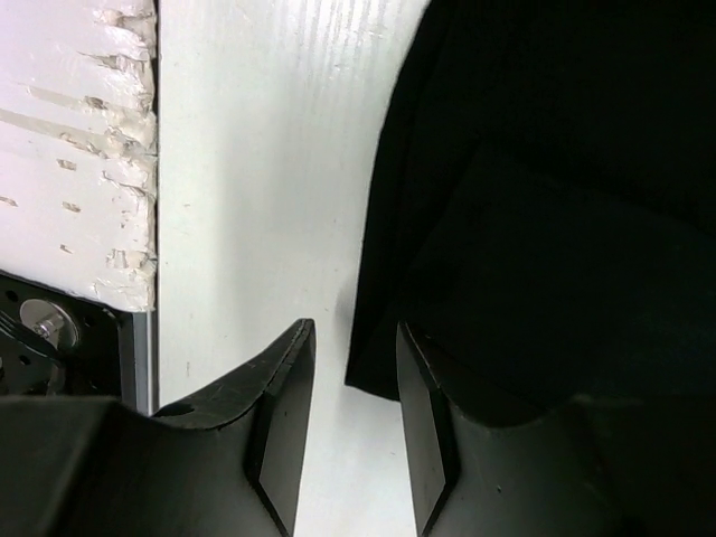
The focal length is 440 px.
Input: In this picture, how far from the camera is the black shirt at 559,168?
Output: Close to 134 millimeters.
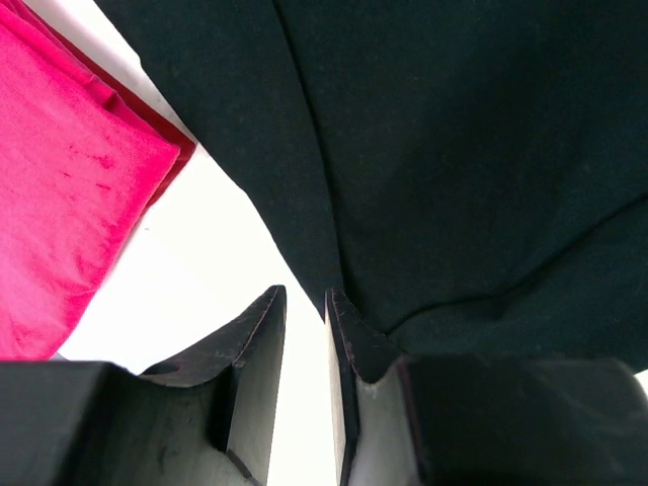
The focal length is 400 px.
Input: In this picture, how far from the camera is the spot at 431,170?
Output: Close to 210 millimeters.
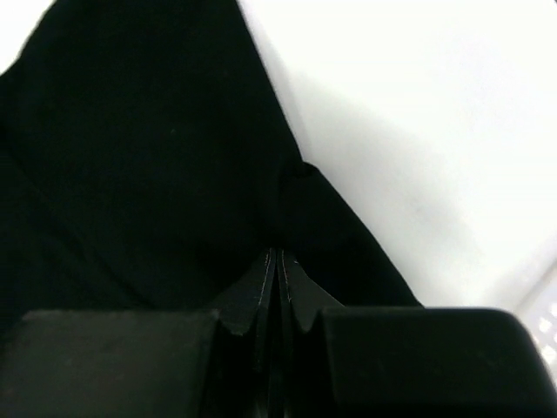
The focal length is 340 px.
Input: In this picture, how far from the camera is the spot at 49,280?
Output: Close to 150 millimeters.
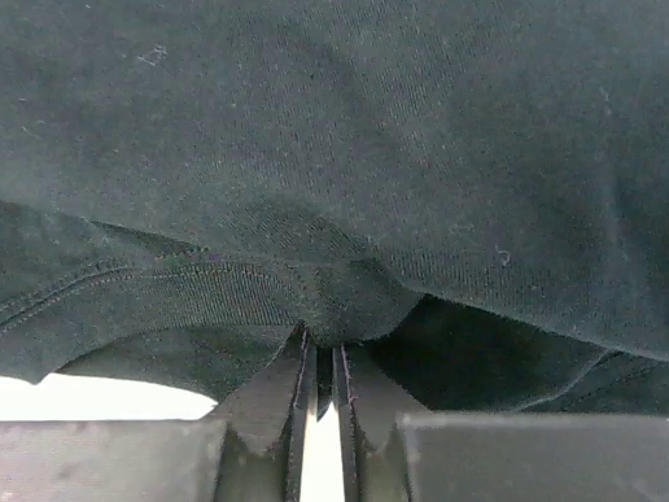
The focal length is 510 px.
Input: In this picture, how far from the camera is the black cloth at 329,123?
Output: Close to 98 millimeters.
